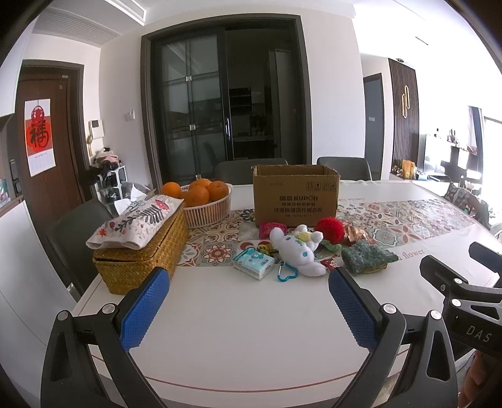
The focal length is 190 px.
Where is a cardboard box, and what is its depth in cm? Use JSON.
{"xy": [293, 196], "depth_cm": 49.4}
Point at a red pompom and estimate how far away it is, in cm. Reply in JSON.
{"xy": [332, 227], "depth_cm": 41.6}
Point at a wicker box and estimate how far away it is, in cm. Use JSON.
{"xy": [122, 268], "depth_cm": 29.4}
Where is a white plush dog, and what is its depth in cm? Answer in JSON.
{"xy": [295, 248], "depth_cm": 37.3}
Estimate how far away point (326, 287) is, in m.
0.328
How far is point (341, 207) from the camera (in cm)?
64.4
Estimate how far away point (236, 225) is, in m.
0.579
